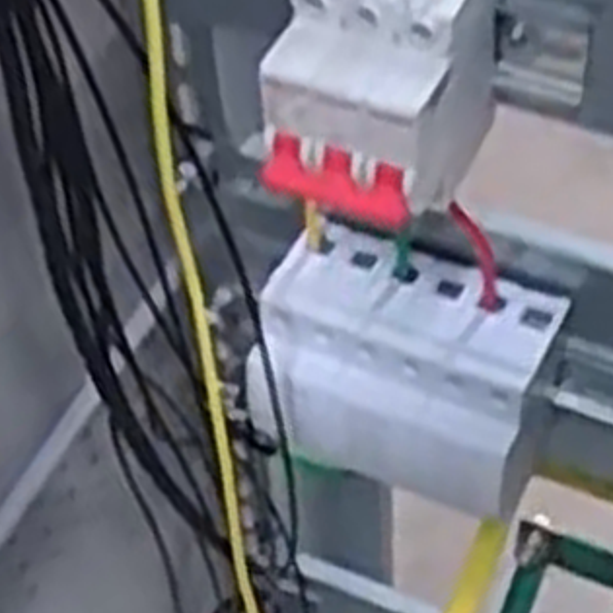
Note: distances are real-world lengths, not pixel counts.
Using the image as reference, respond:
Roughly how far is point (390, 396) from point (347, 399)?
17 mm

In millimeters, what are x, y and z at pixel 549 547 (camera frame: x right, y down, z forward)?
(122, 120, 769)

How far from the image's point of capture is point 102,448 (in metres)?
0.690

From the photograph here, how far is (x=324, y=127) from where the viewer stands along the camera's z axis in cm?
48.8

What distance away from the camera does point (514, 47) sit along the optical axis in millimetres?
519

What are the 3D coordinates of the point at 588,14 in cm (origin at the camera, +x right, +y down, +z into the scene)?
(8.9, -9.2, 49.6)

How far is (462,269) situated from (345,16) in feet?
0.514

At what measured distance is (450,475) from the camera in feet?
1.969

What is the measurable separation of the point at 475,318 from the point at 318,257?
2.67 inches

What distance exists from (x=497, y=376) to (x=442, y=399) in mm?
25

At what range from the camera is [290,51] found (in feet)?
1.582

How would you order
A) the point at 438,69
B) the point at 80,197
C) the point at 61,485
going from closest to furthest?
the point at 438,69 < the point at 80,197 < the point at 61,485

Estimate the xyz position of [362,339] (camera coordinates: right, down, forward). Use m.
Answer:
(0.021, 0.013, 0.589)

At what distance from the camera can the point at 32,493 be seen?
64.6 centimetres

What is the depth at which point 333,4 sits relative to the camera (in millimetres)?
478

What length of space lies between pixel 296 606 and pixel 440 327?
1.185ft

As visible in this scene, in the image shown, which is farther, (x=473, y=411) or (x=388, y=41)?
(x=473, y=411)

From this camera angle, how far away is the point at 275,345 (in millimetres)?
600

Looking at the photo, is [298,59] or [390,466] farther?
[390,466]

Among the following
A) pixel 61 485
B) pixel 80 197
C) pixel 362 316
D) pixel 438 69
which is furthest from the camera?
pixel 61 485

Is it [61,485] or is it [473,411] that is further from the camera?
[61,485]

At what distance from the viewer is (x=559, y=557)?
2.519 ft

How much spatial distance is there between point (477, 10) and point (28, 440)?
0.269m
